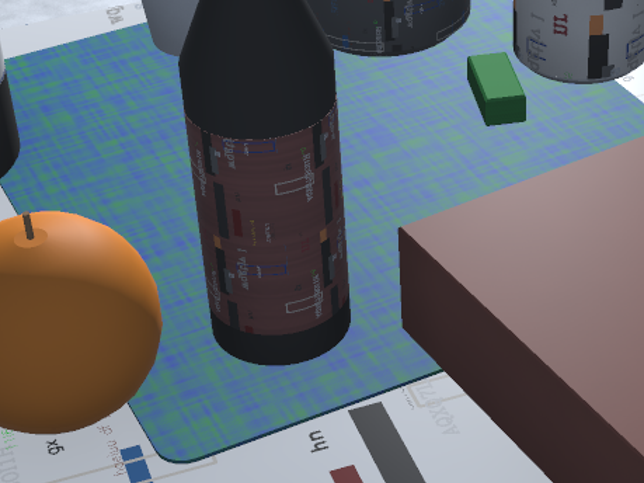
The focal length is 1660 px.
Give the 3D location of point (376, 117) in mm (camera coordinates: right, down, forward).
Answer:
(25, -57, 765)

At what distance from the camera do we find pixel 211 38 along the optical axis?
557 millimetres

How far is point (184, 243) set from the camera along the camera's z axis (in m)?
0.693

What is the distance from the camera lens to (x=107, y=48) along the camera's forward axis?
83.2 centimetres

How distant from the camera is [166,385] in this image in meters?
0.620

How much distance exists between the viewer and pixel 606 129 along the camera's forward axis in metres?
0.744

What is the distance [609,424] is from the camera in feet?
1.695

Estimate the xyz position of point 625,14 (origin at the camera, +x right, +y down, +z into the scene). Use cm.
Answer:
(13.9, -10.4, 75.6)

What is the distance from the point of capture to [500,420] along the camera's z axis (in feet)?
1.923

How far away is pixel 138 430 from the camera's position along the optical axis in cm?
60.4

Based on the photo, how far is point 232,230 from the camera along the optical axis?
0.592 m
